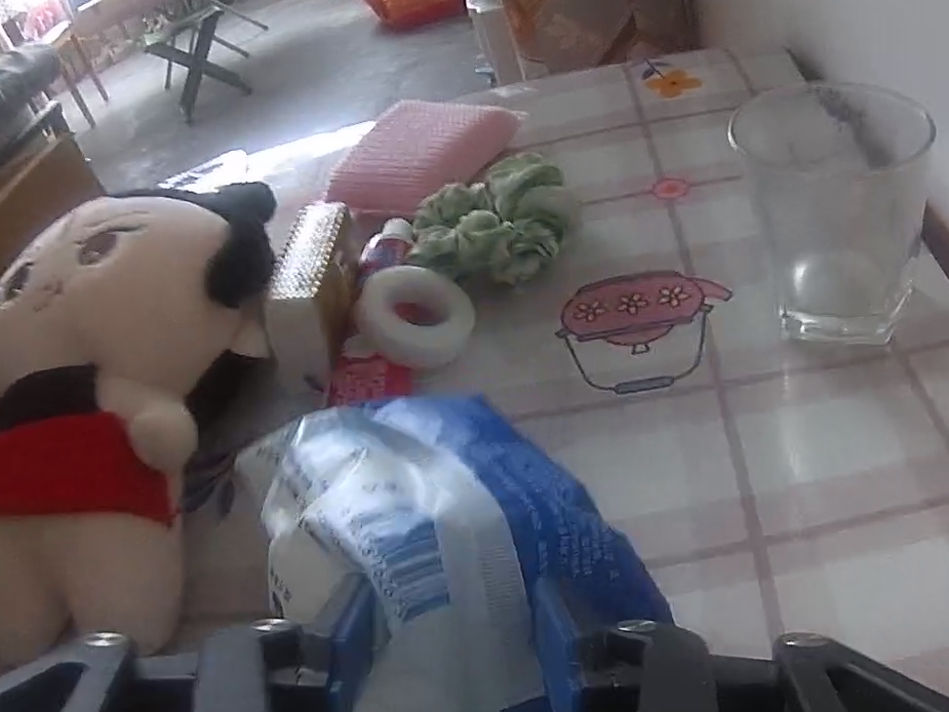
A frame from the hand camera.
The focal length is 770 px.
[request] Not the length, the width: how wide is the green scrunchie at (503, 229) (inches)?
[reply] Around 2.9 in
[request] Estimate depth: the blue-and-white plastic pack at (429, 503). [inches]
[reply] Around 5.0 in
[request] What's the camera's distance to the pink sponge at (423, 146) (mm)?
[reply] Around 395 mm
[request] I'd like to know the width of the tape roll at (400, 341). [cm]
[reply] Around 4.6 cm
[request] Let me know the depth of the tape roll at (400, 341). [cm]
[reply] Around 29.6 cm
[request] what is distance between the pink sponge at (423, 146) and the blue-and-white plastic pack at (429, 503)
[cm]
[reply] Around 31.2 cm
